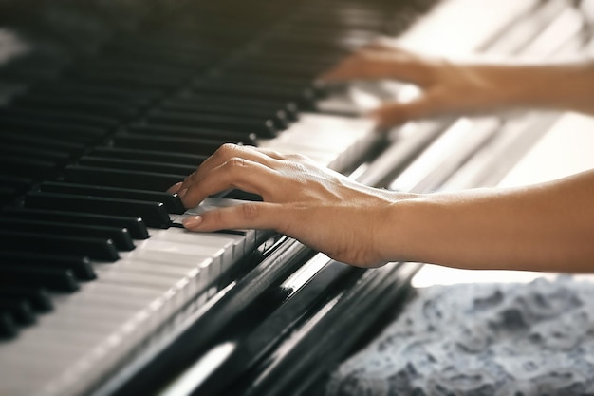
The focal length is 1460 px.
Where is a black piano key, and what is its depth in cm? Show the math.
Location: (100, 207)
Edge pixels: (26, 198), (168, 215)
Size in the image = √((168 - 26)² + (215 - 198)²) = 143 px
True size ≈ 8.8 cm
Distance from the camera = focal length × true size / size in the image = 1460 × 8.8 / 143 = 89.8 cm
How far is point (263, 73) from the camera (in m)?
1.15
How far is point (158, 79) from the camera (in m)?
1.10
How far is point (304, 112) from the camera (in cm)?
111.2
